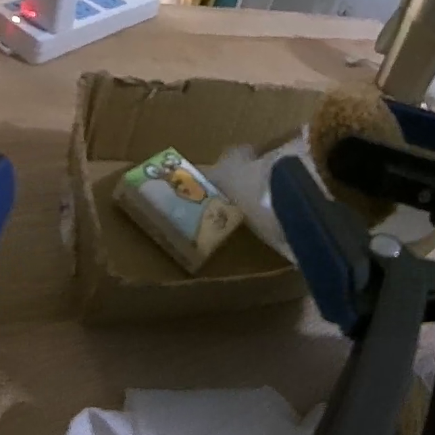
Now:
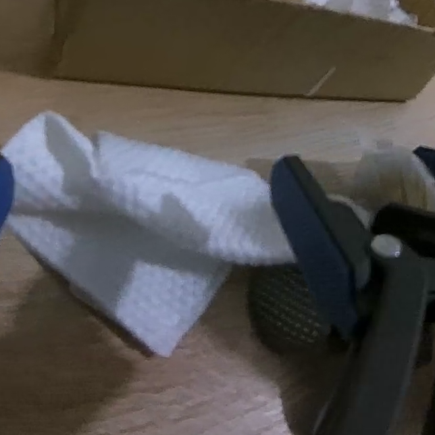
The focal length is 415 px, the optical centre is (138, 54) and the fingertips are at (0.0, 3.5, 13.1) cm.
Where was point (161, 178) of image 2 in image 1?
out of view
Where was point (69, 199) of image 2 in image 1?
out of view
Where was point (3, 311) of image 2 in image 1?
out of view
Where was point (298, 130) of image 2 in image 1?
[316, 332]
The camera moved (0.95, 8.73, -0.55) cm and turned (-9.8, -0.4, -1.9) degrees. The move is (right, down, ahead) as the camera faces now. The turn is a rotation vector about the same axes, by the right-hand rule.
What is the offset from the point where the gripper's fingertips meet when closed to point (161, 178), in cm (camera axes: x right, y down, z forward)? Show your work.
Same point in image 1: out of view, so can't triangulate
Depth by eye ≈ 12.9 cm
Right of the camera = (x - centre x) · depth / focal length = (161 - 138) · 12.9 / 415 = 0.7 cm
Down from the camera = (y - centre y) · depth / focal length = (178 - 54) · 12.9 / 415 = 3.9 cm
Offset = (right, down, depth) - fingertips = (0.7, 3.9, 12.9) - (0.0, 3.5, 13.1) = (0.7, 0.4, -0.2) cm
Would the fingertips close on that exact spot? yes
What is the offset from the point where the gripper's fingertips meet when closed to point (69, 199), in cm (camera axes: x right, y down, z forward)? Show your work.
Same point in image 1: out of view, so can't triangulate
Depth by eye ≈ 12.3 cm
Right of the camera ≈ -2.1 cm
Down from the camera ≈ 4.5 cm
Offset = (right, down, depth) - fingertips = (-2.1, 4.5, 12.3) - (0.0, 3.5, 13.1) = (-2.1, 1.0, -0.8) cm
Would the fingertips close on that exact spot? maybe
